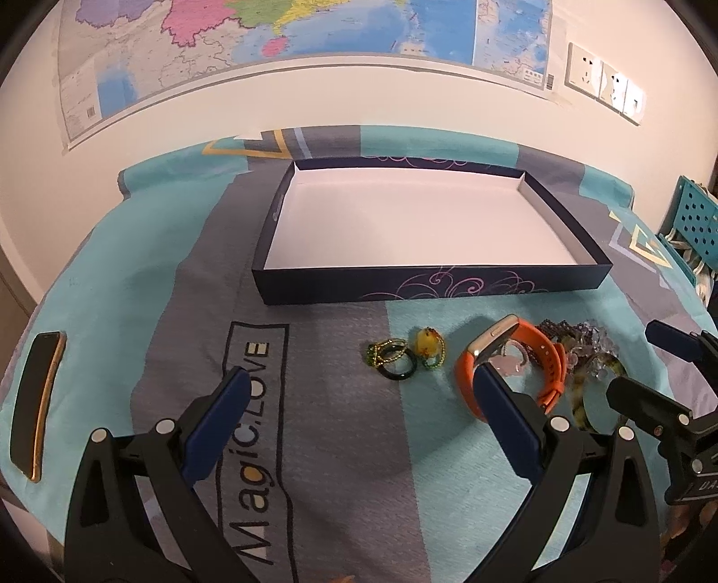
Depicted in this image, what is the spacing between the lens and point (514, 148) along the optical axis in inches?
13.73

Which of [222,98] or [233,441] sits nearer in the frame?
[233,441]

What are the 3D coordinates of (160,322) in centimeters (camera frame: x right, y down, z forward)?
(-14.7, 2.4, 16.3)

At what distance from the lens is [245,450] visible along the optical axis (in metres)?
0.113

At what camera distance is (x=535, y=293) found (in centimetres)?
18.8

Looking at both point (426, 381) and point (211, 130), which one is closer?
point (426, 381)

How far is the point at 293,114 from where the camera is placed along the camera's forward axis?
32.8 cm

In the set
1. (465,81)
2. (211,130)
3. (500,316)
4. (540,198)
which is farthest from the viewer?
(211,130)

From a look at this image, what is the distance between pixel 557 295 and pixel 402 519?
7.87 inches

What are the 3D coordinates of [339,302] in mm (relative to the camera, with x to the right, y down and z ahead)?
(-14, 8, 180)

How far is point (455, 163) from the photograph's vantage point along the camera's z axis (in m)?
0.291

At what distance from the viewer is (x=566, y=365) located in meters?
0.129

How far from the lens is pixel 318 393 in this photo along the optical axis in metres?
0.139

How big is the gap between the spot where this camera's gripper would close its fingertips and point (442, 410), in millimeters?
53

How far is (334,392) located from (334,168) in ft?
0.798

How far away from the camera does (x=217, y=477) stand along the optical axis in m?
0.100

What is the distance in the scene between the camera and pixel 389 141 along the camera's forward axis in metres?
0.347

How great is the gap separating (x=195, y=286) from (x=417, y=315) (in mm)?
167

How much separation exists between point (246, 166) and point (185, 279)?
0.243 m

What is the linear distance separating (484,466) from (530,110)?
478 millimetres

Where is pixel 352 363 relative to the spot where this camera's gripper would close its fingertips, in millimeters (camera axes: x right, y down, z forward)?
(-4, 7, 22)

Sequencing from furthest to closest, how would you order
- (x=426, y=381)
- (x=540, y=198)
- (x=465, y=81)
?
(x=465, y=81)
(x=540, y=198)
(x=426, y=381)

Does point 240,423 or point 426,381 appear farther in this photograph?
point 426,381

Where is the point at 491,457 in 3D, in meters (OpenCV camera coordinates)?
(0.067, 0.087, 0.112)

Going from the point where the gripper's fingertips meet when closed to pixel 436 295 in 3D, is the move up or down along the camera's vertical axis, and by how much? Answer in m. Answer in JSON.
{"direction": "up", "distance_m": 0.031}

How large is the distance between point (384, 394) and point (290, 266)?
11.5cm

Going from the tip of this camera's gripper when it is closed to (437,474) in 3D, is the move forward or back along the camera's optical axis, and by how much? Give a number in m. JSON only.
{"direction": "back", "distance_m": 0.022}
